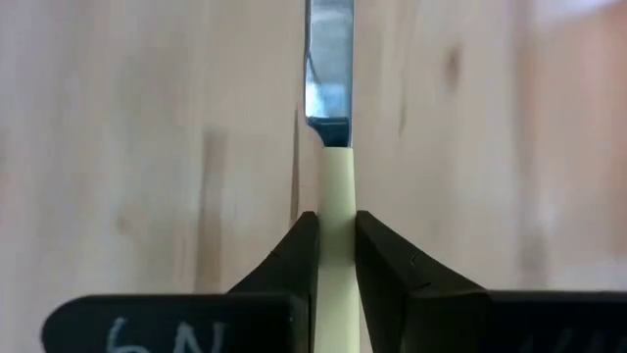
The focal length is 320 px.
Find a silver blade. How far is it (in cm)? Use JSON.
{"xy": [328, 59], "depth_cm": 10.3}
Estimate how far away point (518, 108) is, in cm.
17.3
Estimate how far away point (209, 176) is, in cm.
15.1
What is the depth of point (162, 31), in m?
0.154
